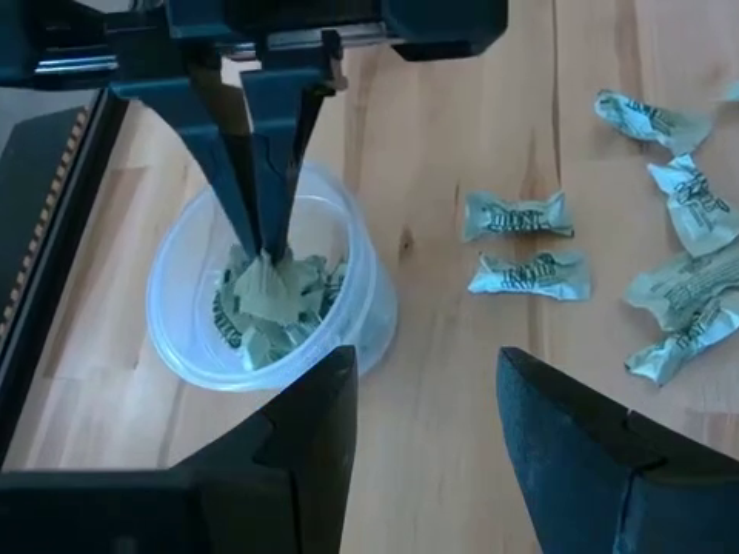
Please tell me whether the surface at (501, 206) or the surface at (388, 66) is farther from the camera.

the surface at (388, 66)

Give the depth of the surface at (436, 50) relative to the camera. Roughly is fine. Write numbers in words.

two hundred six millimetres

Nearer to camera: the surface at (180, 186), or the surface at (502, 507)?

the surface at (502, 507)

